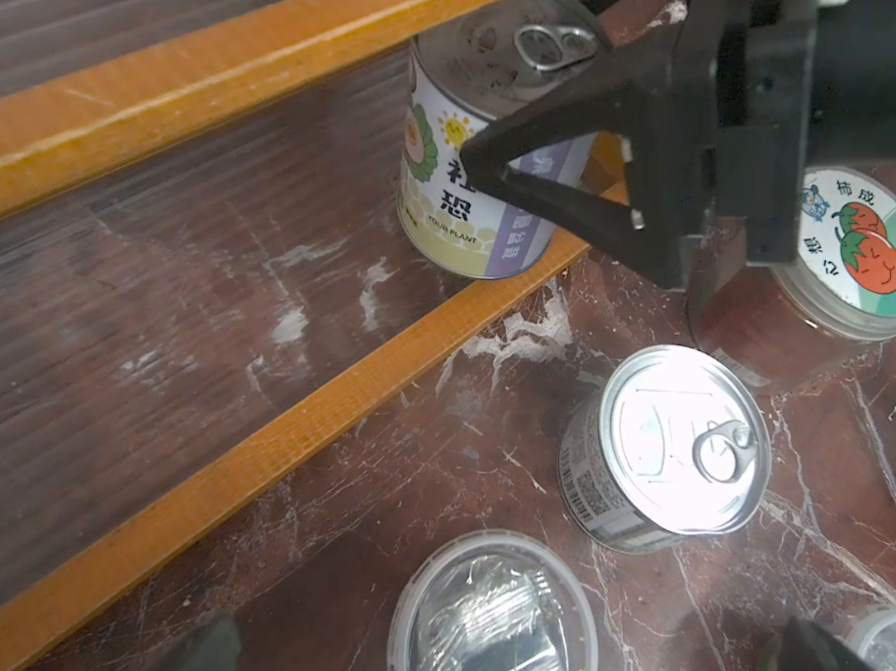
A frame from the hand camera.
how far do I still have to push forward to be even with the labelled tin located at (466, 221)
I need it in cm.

Estimated 14.9 cm.

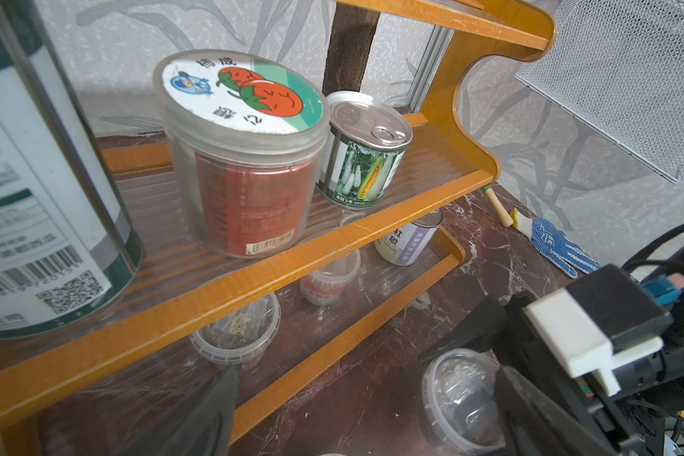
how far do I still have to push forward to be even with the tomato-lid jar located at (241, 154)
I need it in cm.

Estimated 5.9 cm.

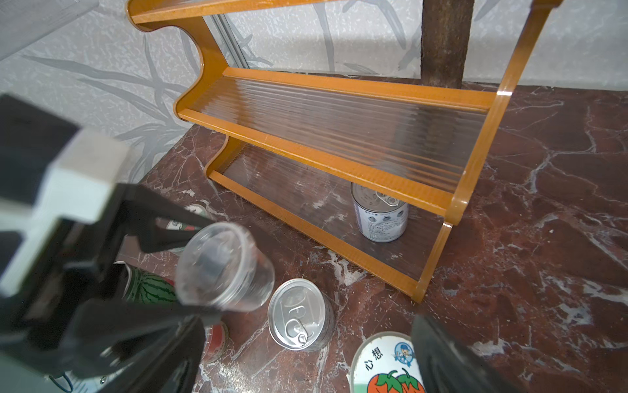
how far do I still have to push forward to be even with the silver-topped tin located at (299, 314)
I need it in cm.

Estimated 12.1 cm.

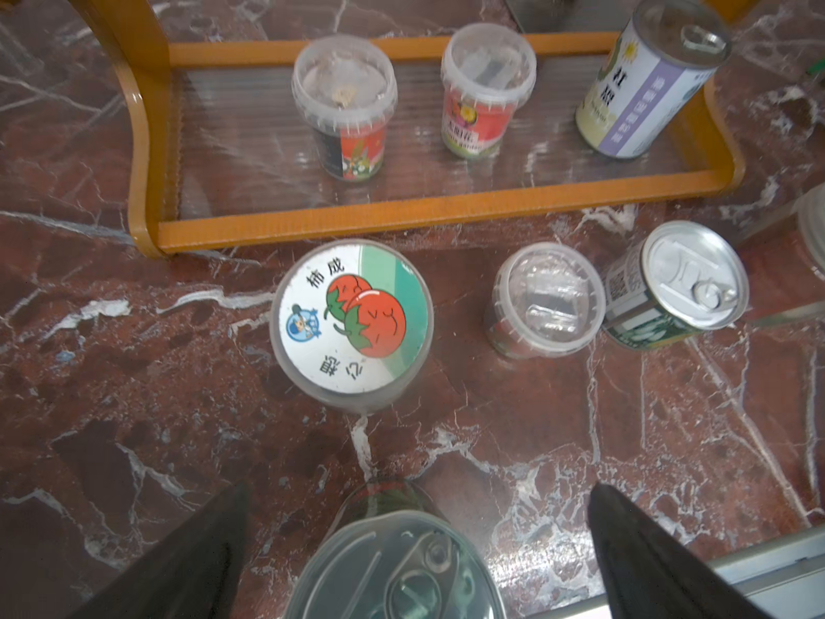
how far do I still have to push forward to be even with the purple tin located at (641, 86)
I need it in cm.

Estimated 24.3 cm.

